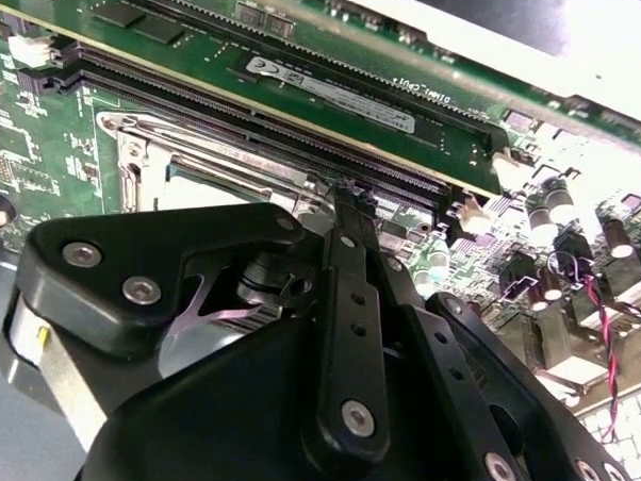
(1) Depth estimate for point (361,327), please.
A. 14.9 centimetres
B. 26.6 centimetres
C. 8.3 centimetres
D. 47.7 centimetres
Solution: C
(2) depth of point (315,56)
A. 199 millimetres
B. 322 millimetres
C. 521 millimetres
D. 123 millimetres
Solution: D
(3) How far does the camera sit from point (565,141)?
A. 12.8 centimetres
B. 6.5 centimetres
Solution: A
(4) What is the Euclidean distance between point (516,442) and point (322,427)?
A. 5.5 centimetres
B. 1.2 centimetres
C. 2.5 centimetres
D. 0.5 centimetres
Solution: A
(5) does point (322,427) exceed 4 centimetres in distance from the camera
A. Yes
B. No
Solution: A
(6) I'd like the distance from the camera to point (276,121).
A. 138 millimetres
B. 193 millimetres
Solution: A
